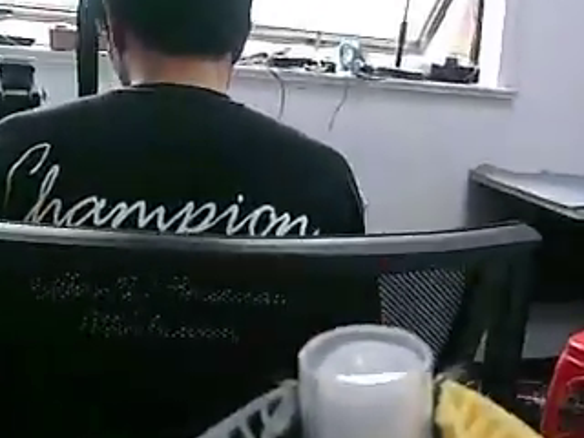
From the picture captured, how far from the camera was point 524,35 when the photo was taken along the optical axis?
7.695 ft

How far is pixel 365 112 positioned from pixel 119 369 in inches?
69.60

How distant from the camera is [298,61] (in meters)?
2.252

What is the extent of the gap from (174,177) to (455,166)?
66.31 inches

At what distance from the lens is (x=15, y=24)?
1.994m

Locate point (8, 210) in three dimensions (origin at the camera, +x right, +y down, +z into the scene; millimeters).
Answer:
(-256, -7, 793)

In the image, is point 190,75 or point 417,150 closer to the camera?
point 190,75

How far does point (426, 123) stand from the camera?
233.6 centimetres

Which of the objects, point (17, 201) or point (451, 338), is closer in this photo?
point (451, 338)

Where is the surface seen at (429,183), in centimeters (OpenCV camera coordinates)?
(40.0, -10.4, 237.1)

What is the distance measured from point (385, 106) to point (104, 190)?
1.584 m

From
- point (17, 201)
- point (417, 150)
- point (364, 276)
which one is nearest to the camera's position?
point (364, 276)

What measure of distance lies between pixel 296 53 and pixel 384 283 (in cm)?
174.6

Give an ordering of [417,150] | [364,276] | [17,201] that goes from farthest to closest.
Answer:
1. [417,150]
2. [17,201]
3. [364,276]

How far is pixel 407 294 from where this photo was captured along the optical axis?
595 mm

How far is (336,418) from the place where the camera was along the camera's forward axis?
0.380ft

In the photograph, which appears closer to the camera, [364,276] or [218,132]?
[364,276]

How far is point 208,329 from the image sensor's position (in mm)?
578

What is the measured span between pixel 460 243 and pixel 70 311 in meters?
0.268

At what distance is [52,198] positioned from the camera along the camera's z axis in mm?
790

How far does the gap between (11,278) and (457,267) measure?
295 millimetres

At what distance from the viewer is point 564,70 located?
2.402 m

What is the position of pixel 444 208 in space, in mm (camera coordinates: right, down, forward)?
(449, -30, 2398)
